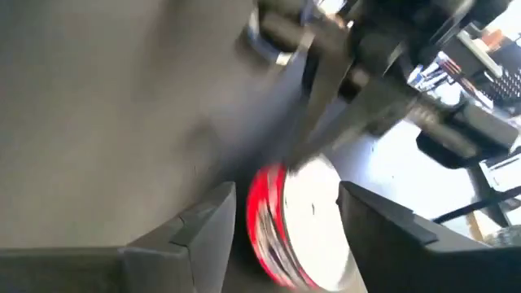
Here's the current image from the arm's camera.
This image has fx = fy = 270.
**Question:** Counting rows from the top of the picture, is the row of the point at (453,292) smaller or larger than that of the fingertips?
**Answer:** larger

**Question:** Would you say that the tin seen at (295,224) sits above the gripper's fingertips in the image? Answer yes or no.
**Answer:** no

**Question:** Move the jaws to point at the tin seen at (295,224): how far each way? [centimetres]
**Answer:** right 1 cm; down 4 cm

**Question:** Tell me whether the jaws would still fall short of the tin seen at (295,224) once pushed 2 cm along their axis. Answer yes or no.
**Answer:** yes

